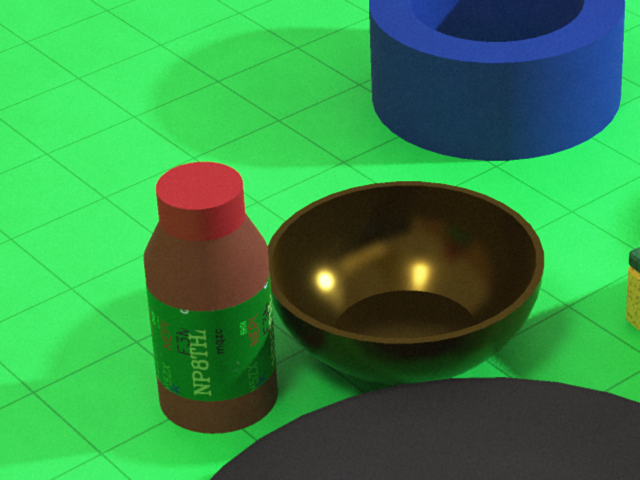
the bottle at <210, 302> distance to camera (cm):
70.9
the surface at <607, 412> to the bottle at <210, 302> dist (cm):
14.1
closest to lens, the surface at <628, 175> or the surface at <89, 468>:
surface at <89, 468>
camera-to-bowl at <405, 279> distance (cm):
80.3
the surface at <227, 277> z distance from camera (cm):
70.7
